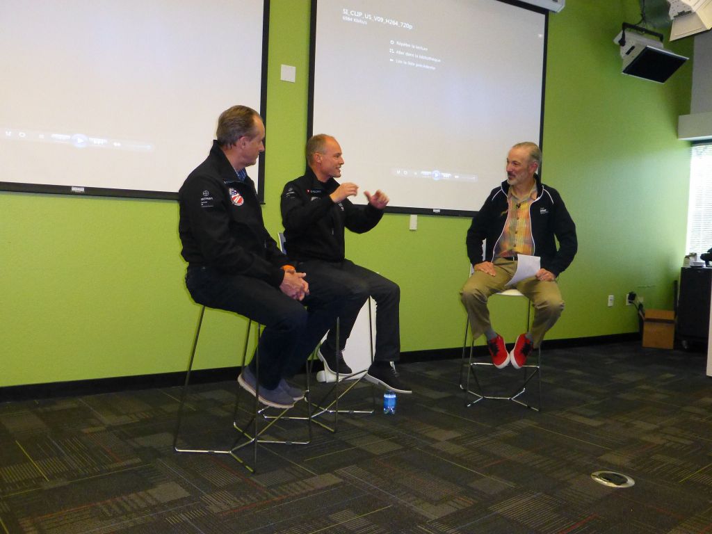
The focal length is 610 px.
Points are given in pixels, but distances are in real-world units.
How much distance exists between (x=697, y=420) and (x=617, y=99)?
326cm

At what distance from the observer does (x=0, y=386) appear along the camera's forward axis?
114 inches

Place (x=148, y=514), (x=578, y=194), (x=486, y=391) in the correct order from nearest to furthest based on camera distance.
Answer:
1. (x=148, y=514)
2. (x=486, y=391)
3. (x=578, y=194)

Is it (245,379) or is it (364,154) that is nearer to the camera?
(245,379)

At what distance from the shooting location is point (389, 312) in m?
2.86

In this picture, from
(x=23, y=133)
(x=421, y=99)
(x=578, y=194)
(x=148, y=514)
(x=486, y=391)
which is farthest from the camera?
(x=578, y=194)

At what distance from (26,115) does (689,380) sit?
4109 mm

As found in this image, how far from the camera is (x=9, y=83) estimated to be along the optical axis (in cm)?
281

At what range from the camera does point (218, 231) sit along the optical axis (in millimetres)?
2092

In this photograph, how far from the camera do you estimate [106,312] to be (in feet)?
10.4

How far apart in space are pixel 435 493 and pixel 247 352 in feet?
6.13

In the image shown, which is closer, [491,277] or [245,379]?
[245,379]

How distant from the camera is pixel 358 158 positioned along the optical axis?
3.85 meters

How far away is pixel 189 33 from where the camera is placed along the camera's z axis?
10.6 feet

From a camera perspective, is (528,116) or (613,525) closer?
(613,525)

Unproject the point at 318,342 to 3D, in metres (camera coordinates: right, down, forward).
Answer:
(-0.16, 0.32, 2.54)

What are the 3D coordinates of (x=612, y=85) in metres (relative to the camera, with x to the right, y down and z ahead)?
(2.22, -1.57, 5.23)

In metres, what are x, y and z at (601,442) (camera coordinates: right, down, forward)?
(1.05, 0.75, 2.59)

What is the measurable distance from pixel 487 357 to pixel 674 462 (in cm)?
225

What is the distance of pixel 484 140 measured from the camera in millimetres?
4422

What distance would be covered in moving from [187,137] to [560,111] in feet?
10.1

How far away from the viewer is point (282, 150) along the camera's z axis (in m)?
3.59

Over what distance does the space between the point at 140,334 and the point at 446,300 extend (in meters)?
2.16
